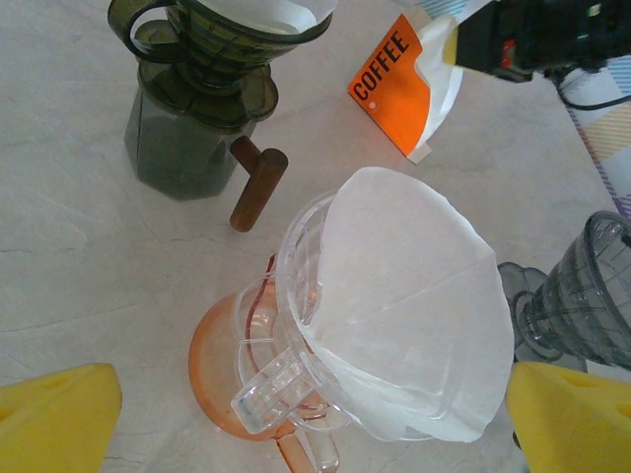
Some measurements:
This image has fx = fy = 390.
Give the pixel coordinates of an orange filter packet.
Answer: (396, 94)
